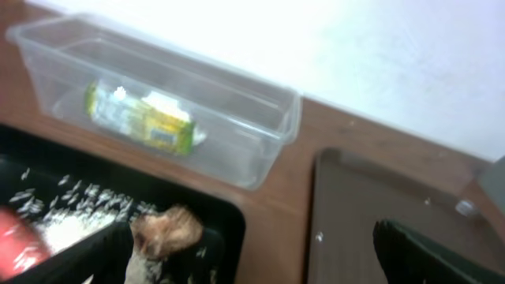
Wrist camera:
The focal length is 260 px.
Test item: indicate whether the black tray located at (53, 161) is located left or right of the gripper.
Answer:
left
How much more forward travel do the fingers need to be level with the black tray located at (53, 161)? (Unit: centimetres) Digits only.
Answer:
14.9
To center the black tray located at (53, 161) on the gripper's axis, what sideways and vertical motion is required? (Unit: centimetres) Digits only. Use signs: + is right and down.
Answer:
(-20.2, 5.8)
